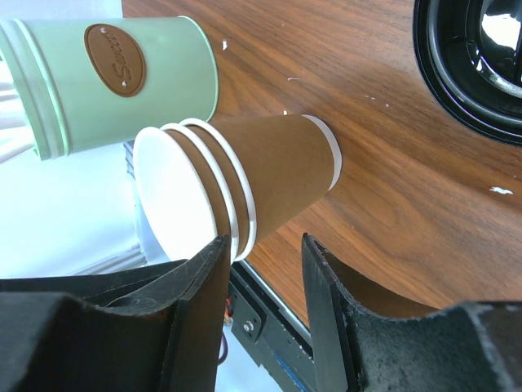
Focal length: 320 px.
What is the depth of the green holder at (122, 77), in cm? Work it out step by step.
Actual span ≈ 15.5 cm
Edge pixels: (18, 92), (209, 45)
Span in pixels = √((209 − 18)² + (92 − 45)²) = 197 px
Distance = focal length × actual span ÷ span in pixels = 320 × 15.5 ÷ 197 = 25.2 cm
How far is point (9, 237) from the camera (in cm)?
52.2
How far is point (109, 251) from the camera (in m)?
0.695
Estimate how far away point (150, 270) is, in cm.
13.9
